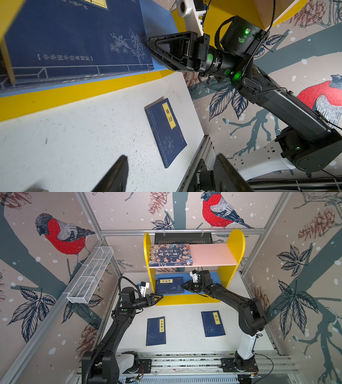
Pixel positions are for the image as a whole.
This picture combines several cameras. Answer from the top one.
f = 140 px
(1) How far above or below the gripper's pointing line does the navy book @ (x=75, y=30) sit in the in-hand camera? Answer in cm.
Solution: 6.6 cm up
(2) Estimate the distance between the camera and the navy book @ (x=75, y=30). Answer in cm.
Solution: ~14.8 cm
(3) Relative to where the hand is now, is the navy book @ (x=75, y=30) left or right?
Solution: left
